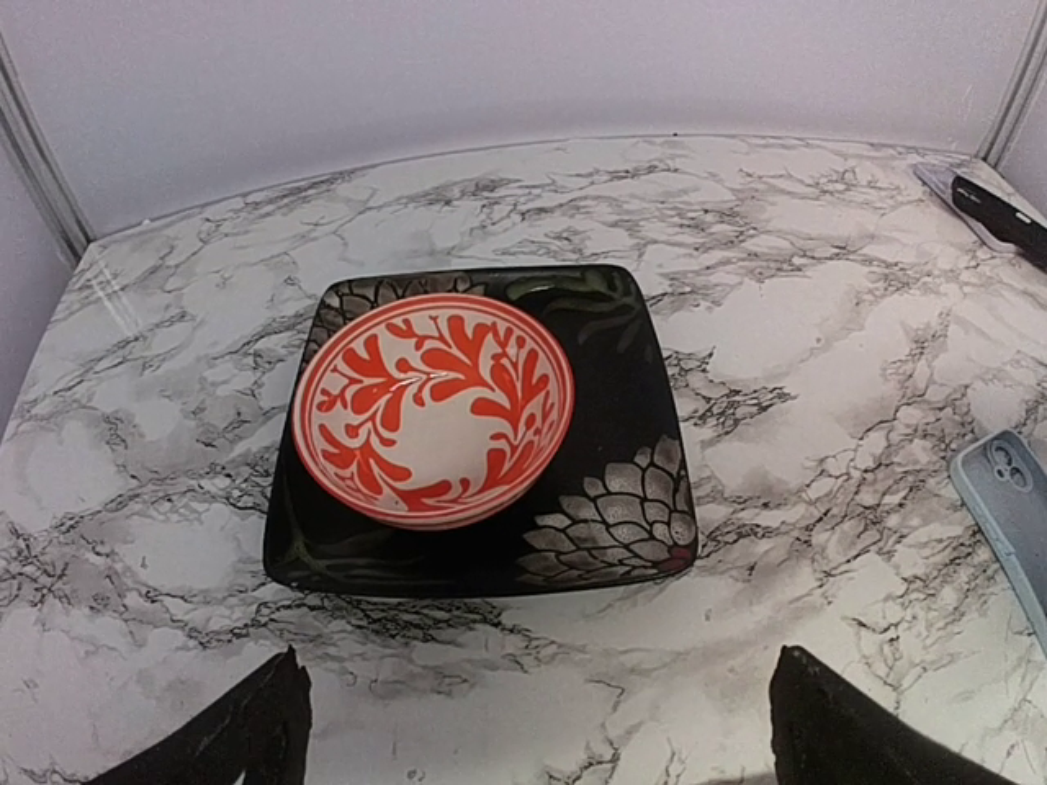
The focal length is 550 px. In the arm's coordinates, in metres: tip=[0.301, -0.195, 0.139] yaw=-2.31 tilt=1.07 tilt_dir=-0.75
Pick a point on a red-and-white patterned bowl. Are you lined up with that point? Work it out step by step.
Red-and-white patterned bowl: at (434, 408)
Spot straight below the gripper: (535, 727)
Offset right in the picture ~ -0.048 m
Offset up in the picture ~ 0.144 m
Picture right, in the arm's axes = (cos(yaw), sin(yaw)) = (cos(-2.31), sin(-2.31)) = (-0.674, -0.739)
Picture up, in the arm's axes = (-sin(yaw), cos(yaw)) = (0.739, -0.674)
Move = offset right * picture right + offset up * picture up = -0.048 * (-0.674, -0.739) + 0.144 * (0.739, -0.674) = (0.139, -0.062) m
Target = tip + move = (0.301, -0.195) + (0.139, -0.062) = (0.440, -0.257) m
Length of the move = sqrt(0.139**2 + (-0.062)**2) = 0.152 m
Lined up (within 0.02 m)? 0.152 >= 0.02, so no
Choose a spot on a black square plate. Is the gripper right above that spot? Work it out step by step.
Black square plate: at (606, 519)
Spot straight below the gripper: (535, 727)
Offset right in the picture ~ 0.032 m
Offset up in the picture ~ 0.091 m
Picture right, in the arm's axes = (cos(yaw), sin(yaw)) = (cos(-2.31), sin(-2.31)) = (-0.674, -0.739)
Picture up, in the arm's axes = (-sin(yaw), cos(yaw)) = (0.739, -0.674)
Move = offset right * picture right + offset up * picture up = 0.032 * (-0.674, -0.739) + 0.091 * (0.739, -0.674) = (0.046, -0.085) m
Target = tip + move = (0.301, -0.195) + (0.046, -0.085) = (0.347, -0.280) m
Length of the move = sqrt(0.046**2 + (-0.085)**2) = 0.097 m
Lined up (within 0.02 m)? 0.097 >= 0.02, so no
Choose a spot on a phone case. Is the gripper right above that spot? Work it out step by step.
Phone case: at (998, 475)
Spot straight below the gripper: (535, 727)
Offset right in the picture ~ 0.295 m
Offset up in the picture ~ 0.104 m
Picture right, in the arm's axes = (cos(yaw), sin(yaw)) = (cos(-2.31), sin(-2.31)) = (-0.674, -0.739)
Picture up, in the arm's axes = (-sin(yaw), cos(yaw)) = (0.739, -0.674)
Move = offset right * picture right + offset up * picture up = 0.295 * (-0.674, -0.739) + 0.104 * (0.739, -0.674) = (-0.122, -0.288) m
Target = tip + move = (0.301, -0.195) + (-0.122, -0.288) = (0.179, -0.483) m
Length of the move = sqrt((-0.122)**2 + (-0.288)**2) = 0.313 m
Lined up (within 0.02 m)? 0.313 >= 0.02, so no
